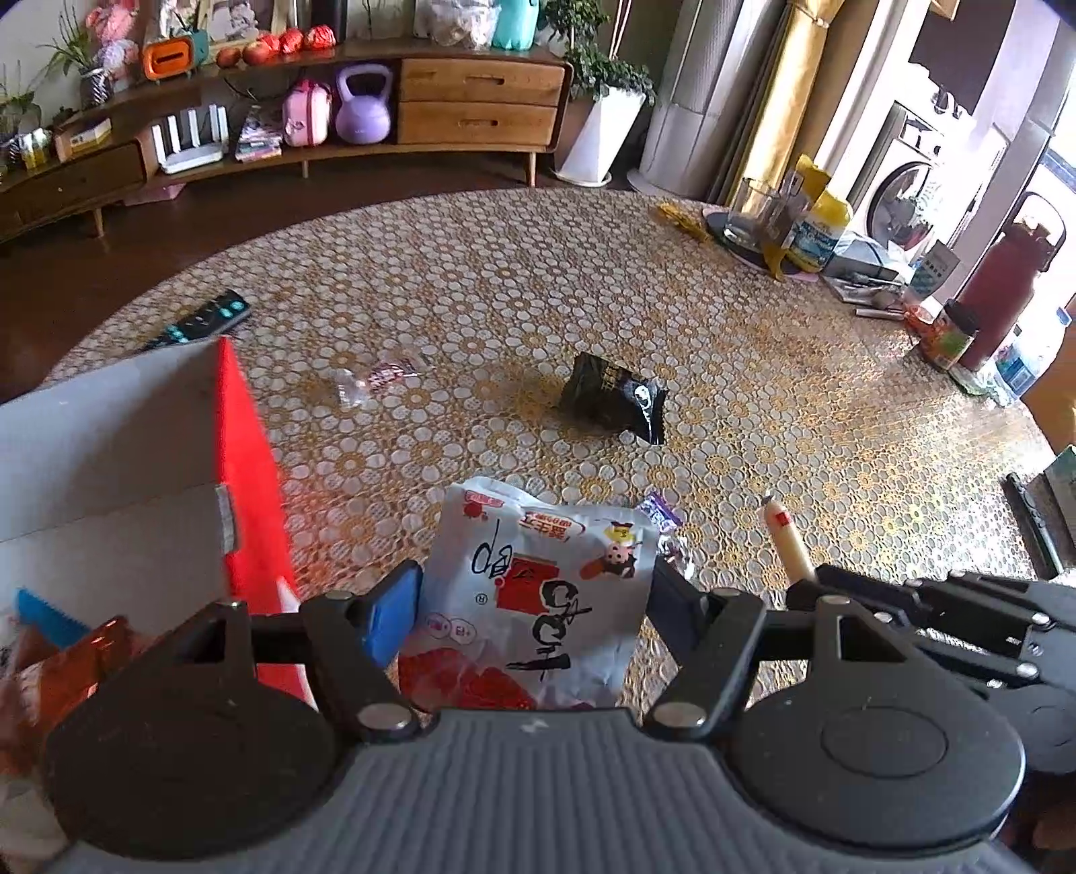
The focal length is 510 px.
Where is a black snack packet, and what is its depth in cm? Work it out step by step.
Location: (616, 397)
Edge pixels: (566, 382), (664, 417)
Apparent size = √((664 − 566)² + (417 − 382)²) = 104 px
Physical size ≈ 7.1 cm
Depth = focal length × physical size ÷ apparent size = 510 × 7.1 ÷ 104 = 34.8 cm
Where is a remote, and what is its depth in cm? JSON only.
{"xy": [201, 323], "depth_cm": 32.2}
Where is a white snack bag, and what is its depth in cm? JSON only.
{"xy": [538, 592], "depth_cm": 13.9}
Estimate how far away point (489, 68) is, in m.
1.18
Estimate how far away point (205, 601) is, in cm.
22.7
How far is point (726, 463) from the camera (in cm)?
34.9
